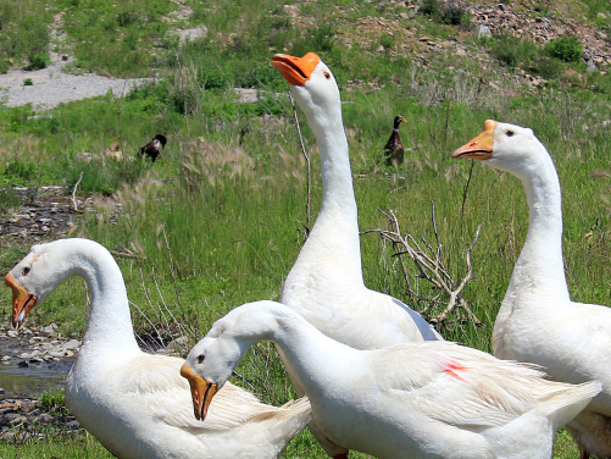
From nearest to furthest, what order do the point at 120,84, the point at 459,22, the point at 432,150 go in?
the point at 432,150 < the point at 120,84 < the point at 459,22

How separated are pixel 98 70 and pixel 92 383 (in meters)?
18.6

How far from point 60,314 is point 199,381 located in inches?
260

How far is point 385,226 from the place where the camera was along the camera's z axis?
9392 millimetres

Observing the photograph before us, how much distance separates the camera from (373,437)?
4.39 meters

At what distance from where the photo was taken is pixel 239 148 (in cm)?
1159

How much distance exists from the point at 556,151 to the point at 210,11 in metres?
14.8

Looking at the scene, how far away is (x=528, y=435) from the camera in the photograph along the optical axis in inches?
173

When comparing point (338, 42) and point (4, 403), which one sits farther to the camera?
point (338, 42)

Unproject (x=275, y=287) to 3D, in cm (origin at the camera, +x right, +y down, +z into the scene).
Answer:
(-28, 53, 931)

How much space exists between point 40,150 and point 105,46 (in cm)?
676

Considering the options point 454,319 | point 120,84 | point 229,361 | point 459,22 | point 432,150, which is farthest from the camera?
point 459,22

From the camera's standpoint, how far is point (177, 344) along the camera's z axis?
26.1 feet

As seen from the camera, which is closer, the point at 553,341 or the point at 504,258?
the point at 553,341

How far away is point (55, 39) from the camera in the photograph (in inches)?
952

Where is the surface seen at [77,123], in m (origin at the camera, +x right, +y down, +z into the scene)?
(-4.26, -1.97, 18.77)

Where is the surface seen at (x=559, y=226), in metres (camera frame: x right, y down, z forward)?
(1.37, -0.02, 5.58)

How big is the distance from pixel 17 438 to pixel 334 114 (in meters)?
3.23

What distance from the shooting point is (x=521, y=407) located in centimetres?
443

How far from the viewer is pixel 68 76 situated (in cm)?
2215

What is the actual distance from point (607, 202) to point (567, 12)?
1915 cm

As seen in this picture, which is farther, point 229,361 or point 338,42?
point 338,42

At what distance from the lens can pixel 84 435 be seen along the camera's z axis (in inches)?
279
